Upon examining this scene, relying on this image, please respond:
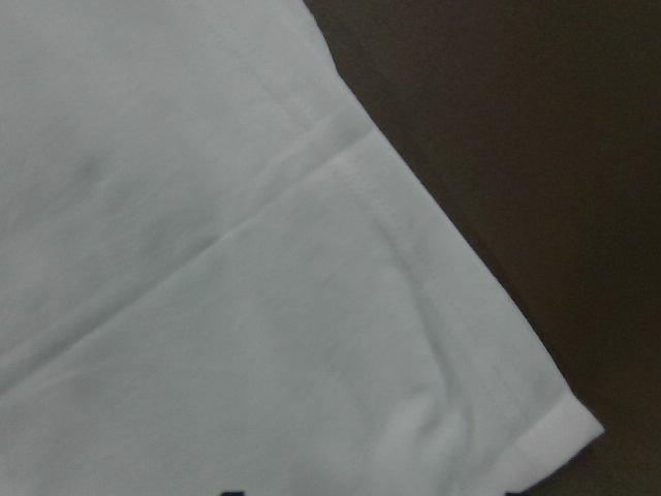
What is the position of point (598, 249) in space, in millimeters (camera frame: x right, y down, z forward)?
(91, 1, 163)

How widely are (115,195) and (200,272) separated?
0.039 meters

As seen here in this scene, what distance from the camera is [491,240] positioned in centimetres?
16.4

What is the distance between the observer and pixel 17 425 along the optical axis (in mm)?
153

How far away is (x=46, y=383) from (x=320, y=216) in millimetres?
104

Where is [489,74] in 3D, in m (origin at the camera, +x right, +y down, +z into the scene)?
(0.055, -0.061, 0.168)

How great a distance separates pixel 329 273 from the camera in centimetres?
15.9

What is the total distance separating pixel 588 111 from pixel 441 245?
0.071 m

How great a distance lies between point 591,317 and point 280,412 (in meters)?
0.109

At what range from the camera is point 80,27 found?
16.5cm

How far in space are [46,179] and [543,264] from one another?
170 mm

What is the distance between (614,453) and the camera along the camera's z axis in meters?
0.158

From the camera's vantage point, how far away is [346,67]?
0.168 meters

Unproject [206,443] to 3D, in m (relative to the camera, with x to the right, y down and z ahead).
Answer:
(-0.040, 0.064, 0.154)

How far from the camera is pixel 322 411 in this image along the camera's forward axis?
0.155 metres

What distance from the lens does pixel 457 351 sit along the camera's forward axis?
0.515ft

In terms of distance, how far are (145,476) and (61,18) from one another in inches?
6.19

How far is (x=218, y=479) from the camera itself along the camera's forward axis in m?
0.153
